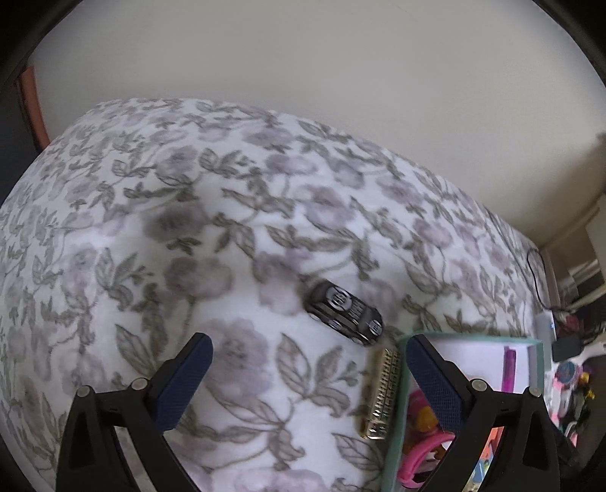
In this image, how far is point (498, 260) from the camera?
29.7 cm

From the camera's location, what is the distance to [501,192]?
35.3 centimetres

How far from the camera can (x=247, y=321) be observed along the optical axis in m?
0.19

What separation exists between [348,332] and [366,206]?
160 mm

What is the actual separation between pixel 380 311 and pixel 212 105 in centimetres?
44.5

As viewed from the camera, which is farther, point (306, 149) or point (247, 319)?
point (306, 149)

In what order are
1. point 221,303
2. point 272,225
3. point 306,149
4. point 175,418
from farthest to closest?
1. point 306,149
2. point 272,225
3. point 221,303
4. point 175,418

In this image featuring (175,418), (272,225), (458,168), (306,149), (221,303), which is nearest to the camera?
(175,418)

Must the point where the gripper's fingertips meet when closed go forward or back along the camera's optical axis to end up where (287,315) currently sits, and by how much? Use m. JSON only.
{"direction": "forward", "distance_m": 0.066}

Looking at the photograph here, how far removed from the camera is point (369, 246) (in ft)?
0.80

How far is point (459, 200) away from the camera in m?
0.34

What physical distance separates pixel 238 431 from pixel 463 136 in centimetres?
52.0

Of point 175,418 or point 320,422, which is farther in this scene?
point 320,422

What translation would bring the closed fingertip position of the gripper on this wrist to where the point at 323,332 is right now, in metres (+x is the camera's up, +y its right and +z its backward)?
(-0.022, 0.015, -0.066)

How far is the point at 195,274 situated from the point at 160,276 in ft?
0.12

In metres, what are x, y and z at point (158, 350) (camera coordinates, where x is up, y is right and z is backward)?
(-0.071, -0.125, -0.158)

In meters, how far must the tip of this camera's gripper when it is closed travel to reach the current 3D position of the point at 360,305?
0.07

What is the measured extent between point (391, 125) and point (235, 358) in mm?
409

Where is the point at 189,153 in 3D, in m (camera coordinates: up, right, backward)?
(0.158, -0.164, -0.266)

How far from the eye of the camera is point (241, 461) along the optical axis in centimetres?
13.2

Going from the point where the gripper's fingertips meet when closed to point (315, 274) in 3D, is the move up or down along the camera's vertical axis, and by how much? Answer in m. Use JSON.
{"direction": "up", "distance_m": 0.027}

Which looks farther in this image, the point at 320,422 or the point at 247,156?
the point at 247,156

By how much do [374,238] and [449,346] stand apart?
0.15 metres

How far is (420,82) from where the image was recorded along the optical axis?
25.5cm

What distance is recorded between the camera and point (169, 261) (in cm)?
19.5

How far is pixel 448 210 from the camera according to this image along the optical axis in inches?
12.40

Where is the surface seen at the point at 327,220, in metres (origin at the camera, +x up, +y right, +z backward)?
(0.049, 0.022, -0.242)
